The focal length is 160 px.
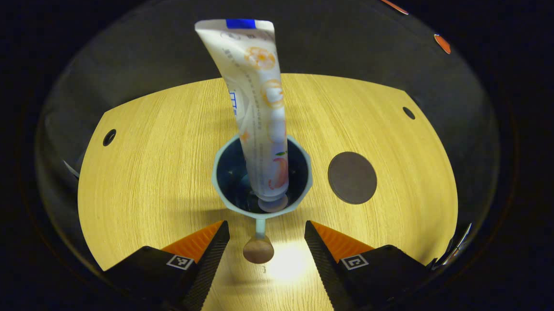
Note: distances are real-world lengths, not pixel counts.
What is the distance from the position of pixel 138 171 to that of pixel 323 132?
0.380 metres

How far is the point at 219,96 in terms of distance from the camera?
0.310 metres

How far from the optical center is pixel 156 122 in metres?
0.267

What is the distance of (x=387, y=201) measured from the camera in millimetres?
223

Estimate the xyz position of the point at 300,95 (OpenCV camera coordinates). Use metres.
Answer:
(0.056, -0.156, 0.328)

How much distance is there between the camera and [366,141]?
11.11 inches

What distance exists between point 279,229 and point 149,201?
9.06 inches

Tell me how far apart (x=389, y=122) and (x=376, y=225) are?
0.964 feet

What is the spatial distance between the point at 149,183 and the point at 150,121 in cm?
18.0

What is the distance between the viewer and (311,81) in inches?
14.05

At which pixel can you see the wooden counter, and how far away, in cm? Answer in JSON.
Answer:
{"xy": [151, 184], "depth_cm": 20.5}

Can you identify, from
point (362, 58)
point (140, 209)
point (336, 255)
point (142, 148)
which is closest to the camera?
point (336, 255)

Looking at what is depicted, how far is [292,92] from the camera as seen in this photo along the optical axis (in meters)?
0.331

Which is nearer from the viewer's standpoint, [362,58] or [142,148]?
[142,148]

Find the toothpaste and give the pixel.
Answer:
(260, 106)

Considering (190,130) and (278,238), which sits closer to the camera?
(278,238)

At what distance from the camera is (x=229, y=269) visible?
0.162m

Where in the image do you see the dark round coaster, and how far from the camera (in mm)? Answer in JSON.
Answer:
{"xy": [352, 177], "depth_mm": 247}

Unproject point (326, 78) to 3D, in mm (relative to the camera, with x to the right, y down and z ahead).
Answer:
(142, -245, 369)

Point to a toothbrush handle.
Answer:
(258,244)

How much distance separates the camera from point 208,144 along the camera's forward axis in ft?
0.832
